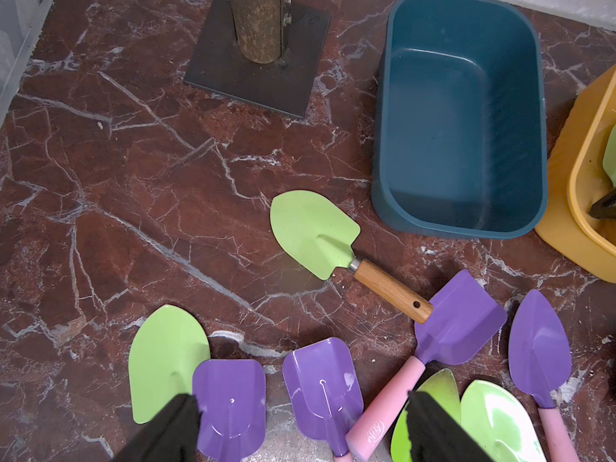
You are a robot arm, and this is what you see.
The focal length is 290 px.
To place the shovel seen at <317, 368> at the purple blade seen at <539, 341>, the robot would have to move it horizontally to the right in the image.
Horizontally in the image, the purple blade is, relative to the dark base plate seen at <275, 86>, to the right.
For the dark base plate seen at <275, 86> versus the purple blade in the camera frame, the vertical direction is up.
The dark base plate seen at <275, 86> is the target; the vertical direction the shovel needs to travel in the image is up.
